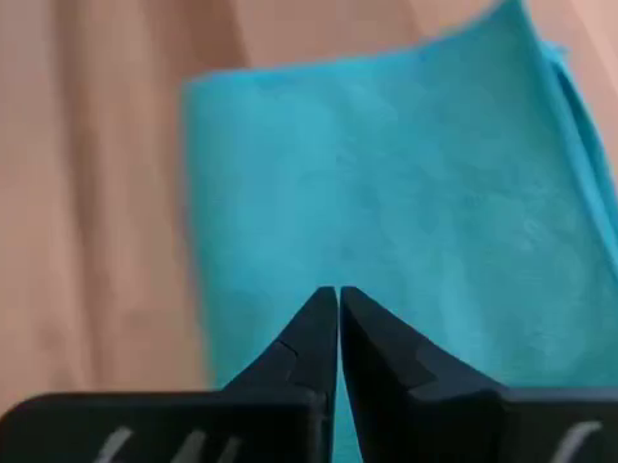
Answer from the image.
**Question:** Say the depth of the spot at pixel [395, 362].
**Answer:** It's about 6.7 centimetres away.

**Question:** What's the spatial distance between the spot at pixel [210, 290] and the spot at pixel [177, 31]?
**Answer:** About 11.5 centimetres.

**Question:** Please identify which of the spot at pixel [177, 31] and the spot at pixel [35, 382] is nearest the camera.
**Answer:** That's the spot at pixel [35, 382].

**Question:** Is the spot at pixel [121, 320] more than 9 centimetres from where the picture was taken?
**Answer:** yes

**Question:** From the spot at pixel [121, 320], how far is the spot at pixel [510, 255]?
**Answer:** Looks like 14.5 centimetres.

**Question:** distance from camera to the spot at pixel [191, 148]?
**Answer:** It's 16.9 centimetres away.

